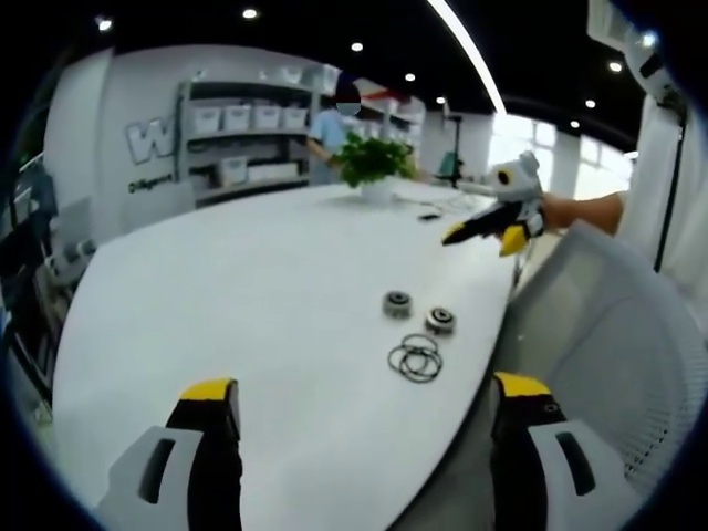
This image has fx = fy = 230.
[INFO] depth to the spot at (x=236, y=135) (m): 1.767
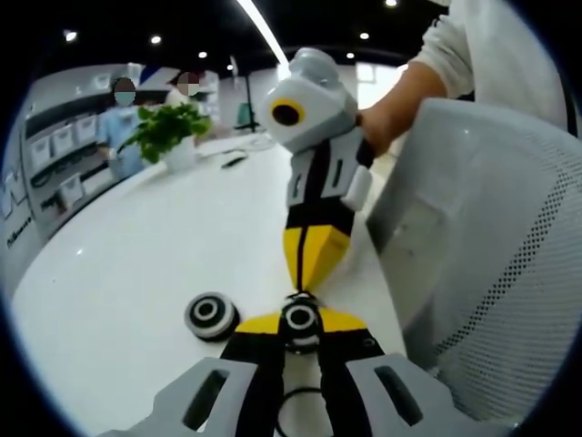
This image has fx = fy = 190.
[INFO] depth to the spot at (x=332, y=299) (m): 0.153
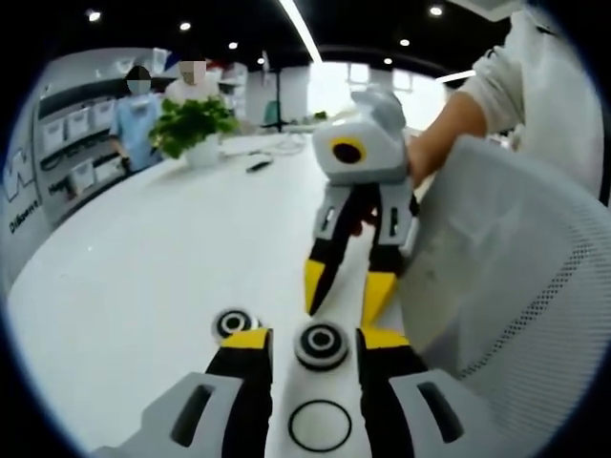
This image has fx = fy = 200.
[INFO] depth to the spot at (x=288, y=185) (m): 0.474
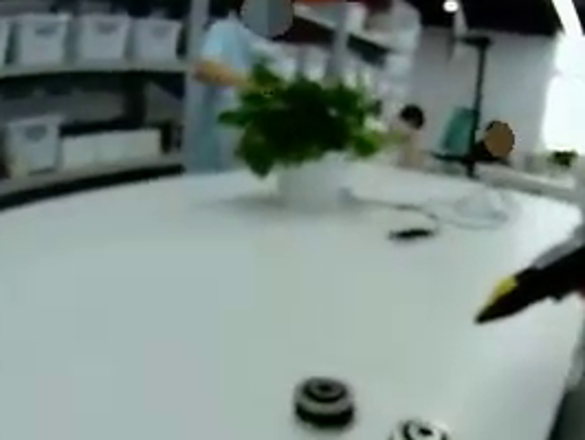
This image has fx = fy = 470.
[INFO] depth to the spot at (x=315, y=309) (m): 0.481
